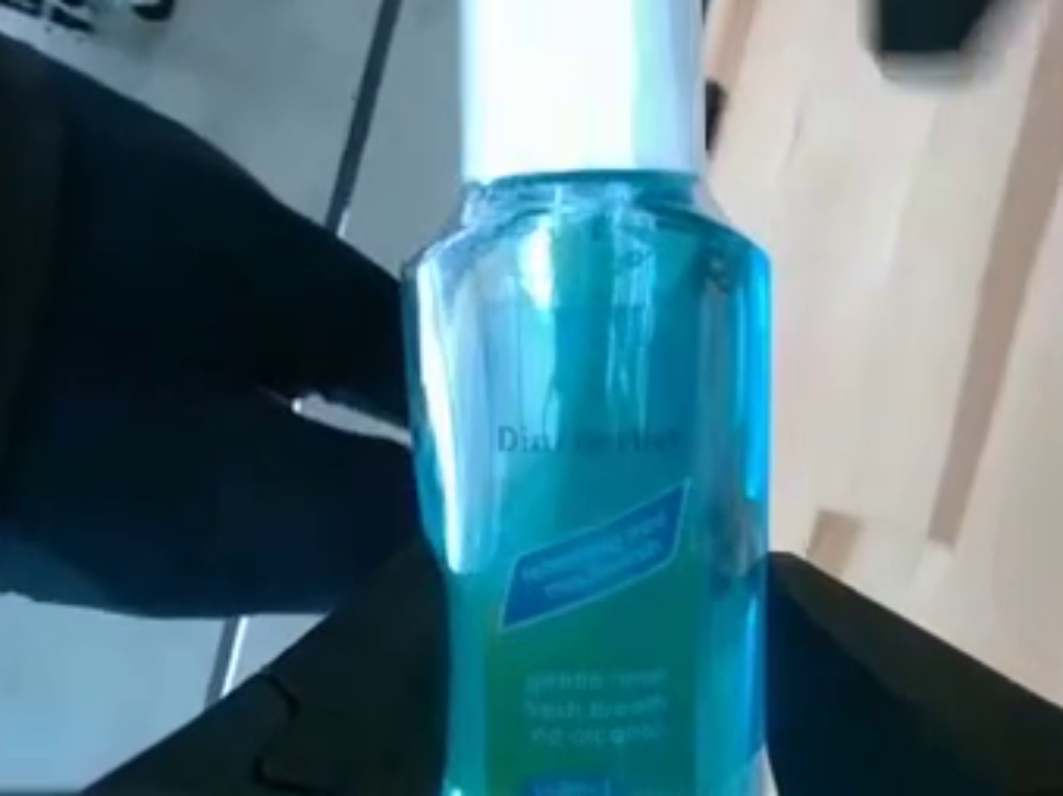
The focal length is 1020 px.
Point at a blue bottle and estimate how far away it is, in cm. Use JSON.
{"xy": [584, 446], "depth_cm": 8.6}
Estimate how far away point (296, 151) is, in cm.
212.1
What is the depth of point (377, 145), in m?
1.935
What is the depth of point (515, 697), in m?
0.088
